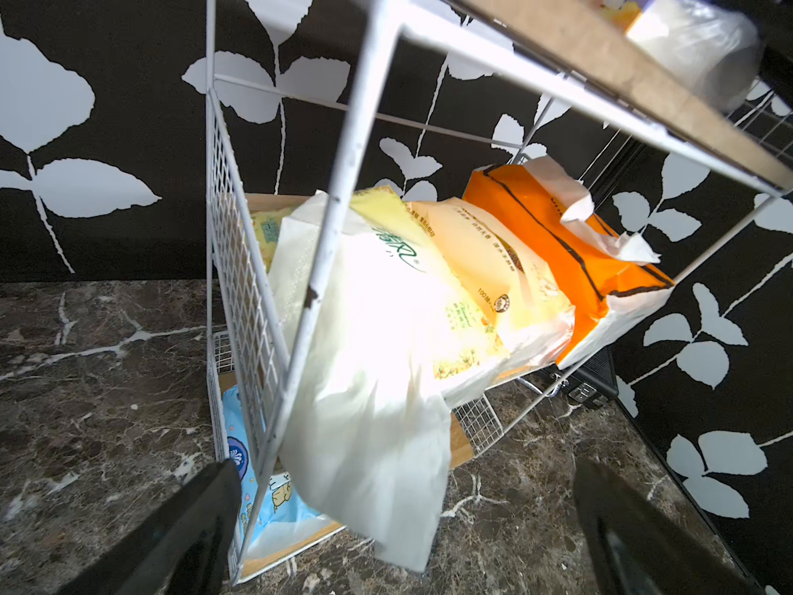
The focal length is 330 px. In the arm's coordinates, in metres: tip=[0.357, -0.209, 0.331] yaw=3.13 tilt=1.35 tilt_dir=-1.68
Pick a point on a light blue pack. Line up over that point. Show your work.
Light blue pack: pixel (284, 509)
Where the gripper would land: (397, 494)
Gap right in the image ≈ -0.018 m
Gap up in the image ≈ 0.065 m, after correcting for the viewing angle (in raw pixels, the point is below the landing spot)
Image right, in the arm's axes = (cos(yaw), sin(yaw)) = (cos(3.13), sin(3.13)) = (-1.000, 0.012)
Image up, in the arm's axes = (-sin(yaw), cos(yaw)) = (-0.012, -1.000)
Move = gap right * image right + gap up * image up = -0.018 * (-1.000, 0.012) + 0.065 * (-0.012, -1.000) = (0.017, -0.065) m
New position = tip + move = (0.357, -0.209) + (0.017, -0.065) = (0.374, -0.274) m
Distance to move = sqrt(0.017^2 + (-0.065)^2) = 0.067 m
Lined up to begin with (within 0.02 m)? 0.067 >= 0.02, so no
